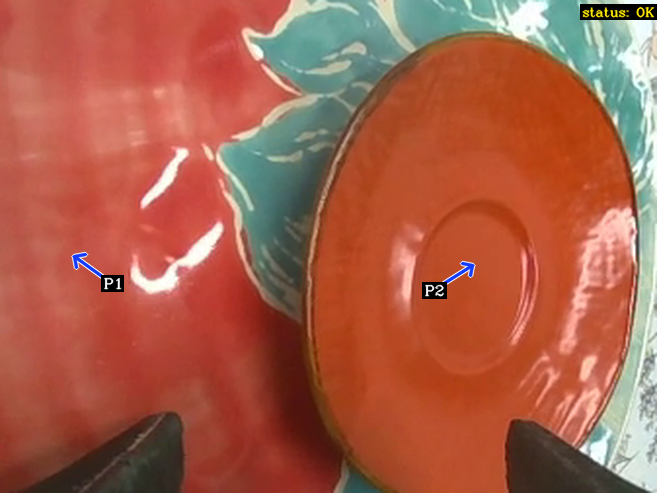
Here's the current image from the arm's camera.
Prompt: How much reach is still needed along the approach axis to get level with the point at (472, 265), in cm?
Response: 5.5

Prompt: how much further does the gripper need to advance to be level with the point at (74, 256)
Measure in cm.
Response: 1.7

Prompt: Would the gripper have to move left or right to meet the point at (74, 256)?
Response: left

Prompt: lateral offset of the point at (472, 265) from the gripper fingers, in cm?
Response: right by 3.2

